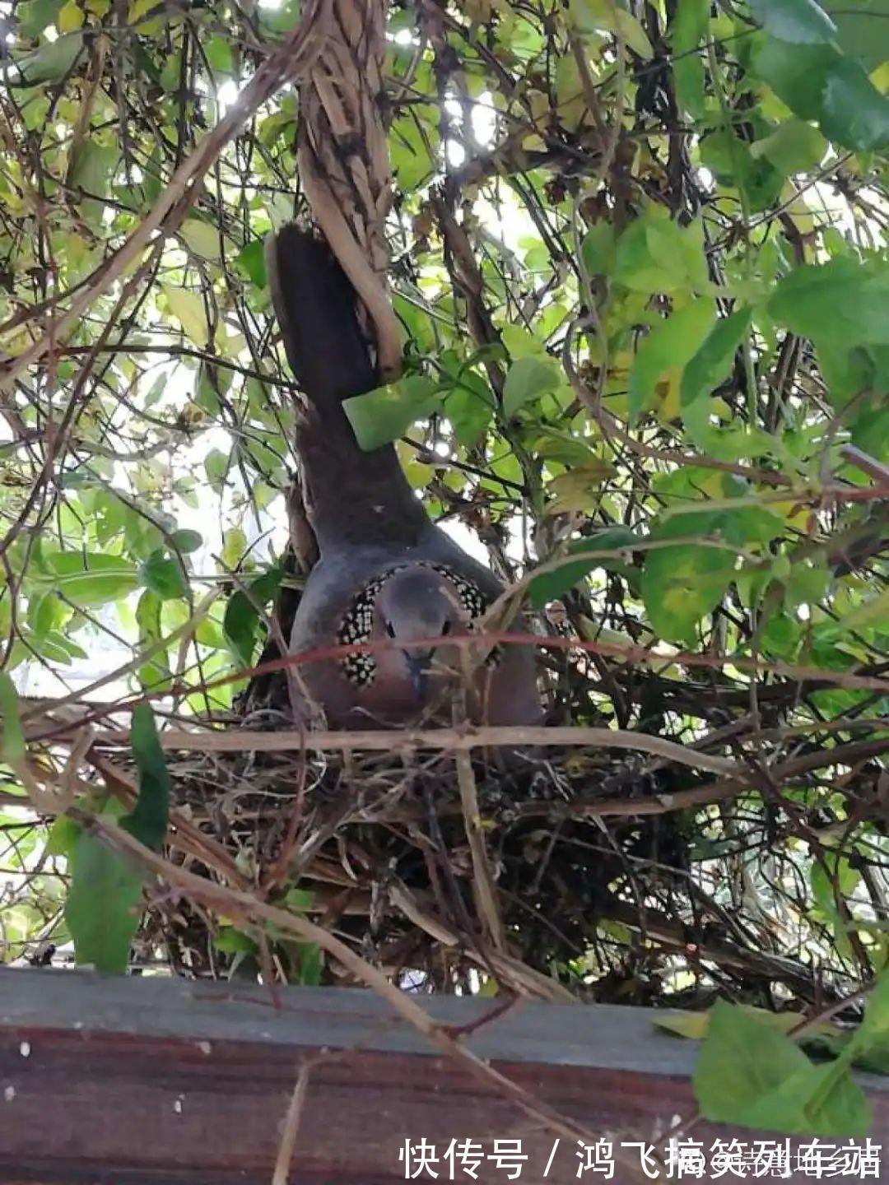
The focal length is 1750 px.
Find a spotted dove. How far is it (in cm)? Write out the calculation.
Location: (377, 538)
Edges: (281, 232), (434, 719)
Apparent size = sqrt((434 - 281)**2 + (719 - 232)**2) = 510 px
Real size ~ 23.5 cm
Distance = focal length * real size / apparent size = 1750 * 23.5 / 510 = 80.6 cm
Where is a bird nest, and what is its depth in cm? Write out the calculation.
Location: (435, 864)
Edges: (174, 850), (686, 883)
Apparent size = sqrt((686 - 174)**2 + (883 - 850)**2) = 513 px
Real size ~ 20.6 cm
Distance = focal length * real size / apparent size = 1750 * 20.6 / 513 = 70.3 cm
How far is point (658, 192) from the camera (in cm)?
74.9
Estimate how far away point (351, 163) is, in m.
0.733
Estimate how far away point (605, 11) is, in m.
0.667
